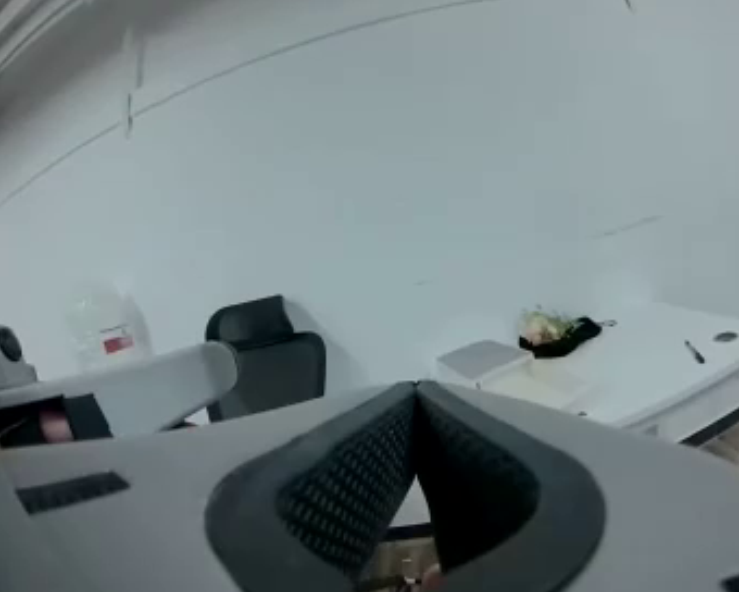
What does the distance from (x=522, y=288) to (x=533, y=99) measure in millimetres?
753

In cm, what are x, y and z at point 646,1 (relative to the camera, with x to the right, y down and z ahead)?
(131.3, -135.0, 81.5)

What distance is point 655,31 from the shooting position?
841 mm

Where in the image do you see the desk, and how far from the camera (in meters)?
(683,360), 0.616 meters

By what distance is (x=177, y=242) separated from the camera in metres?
1.383

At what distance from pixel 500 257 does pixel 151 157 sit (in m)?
1.645

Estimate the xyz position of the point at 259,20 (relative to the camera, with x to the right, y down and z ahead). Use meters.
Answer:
(-0.572, -1.253, 1.190)

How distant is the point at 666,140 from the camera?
3.045 feet

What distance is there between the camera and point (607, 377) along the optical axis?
72.3cm

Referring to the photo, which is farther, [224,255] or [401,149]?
[224,255]

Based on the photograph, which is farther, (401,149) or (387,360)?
(387,360)

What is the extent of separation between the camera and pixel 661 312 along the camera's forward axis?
2.990 feet

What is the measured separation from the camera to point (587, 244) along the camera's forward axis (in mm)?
1064

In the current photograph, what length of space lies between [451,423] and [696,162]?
1.684 metres

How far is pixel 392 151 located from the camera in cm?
115.9

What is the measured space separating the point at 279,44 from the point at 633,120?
1.595m

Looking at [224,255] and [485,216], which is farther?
[224,255]

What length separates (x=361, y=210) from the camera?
1.209 m
